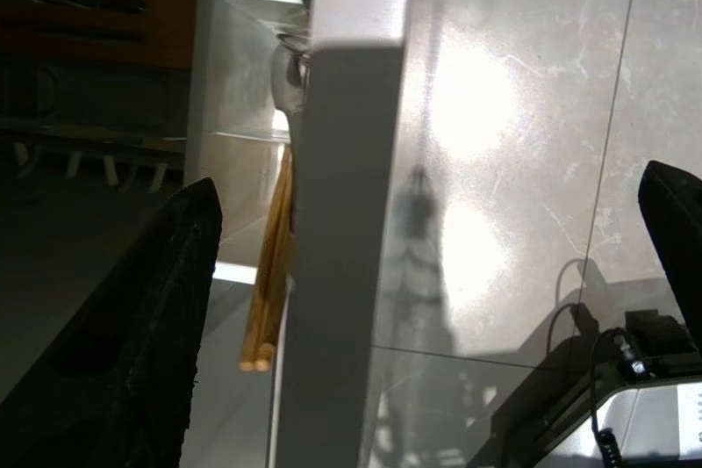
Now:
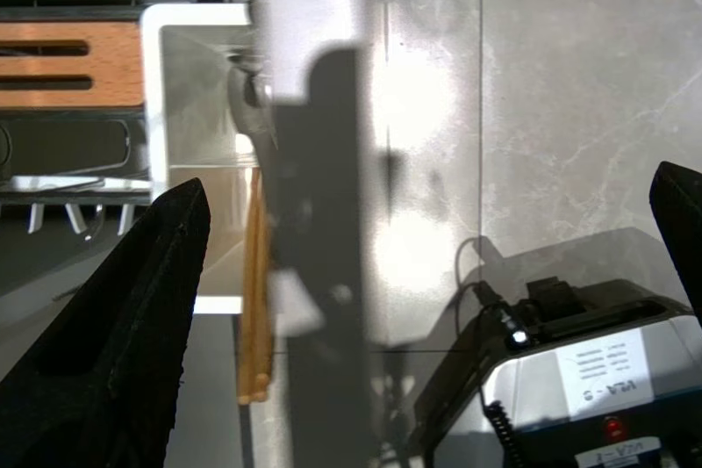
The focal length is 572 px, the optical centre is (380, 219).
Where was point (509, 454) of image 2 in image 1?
out of view
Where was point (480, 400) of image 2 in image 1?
[592, 425]
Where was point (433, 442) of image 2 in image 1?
[531, 458]
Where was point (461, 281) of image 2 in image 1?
[559, 300]
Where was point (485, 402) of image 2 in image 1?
[597, 427]
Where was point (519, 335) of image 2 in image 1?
[637, 366]
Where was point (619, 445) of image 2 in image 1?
out of view
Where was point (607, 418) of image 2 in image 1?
out of view
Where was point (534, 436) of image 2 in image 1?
out of view
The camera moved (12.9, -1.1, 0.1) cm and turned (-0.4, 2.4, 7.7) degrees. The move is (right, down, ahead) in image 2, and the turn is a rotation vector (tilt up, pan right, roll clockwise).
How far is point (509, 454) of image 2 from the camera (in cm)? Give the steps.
Match in image 1: out of view, so can't triangulate
Depth by eye ≈ 67.1 cm
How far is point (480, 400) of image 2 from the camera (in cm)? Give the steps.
Match in image 1: (592, 425)
Lens distortion: small
With the camera's turn undone = (592, 425) rotated by (0.4, -2.4, -7.7) degrees = (590, 389)
Disparity in x = 590 - 480 = 110 px
Pixels from centre = 590 - 380 = 210 px
Depth = (focal length × move right - pixels from centre × move ahead) / disparity = (572 × 12.9 - 210 × 0.1) / 110 = (7378.8 - 21) / 110 = 7357.8 / 110 = 66.9 cm
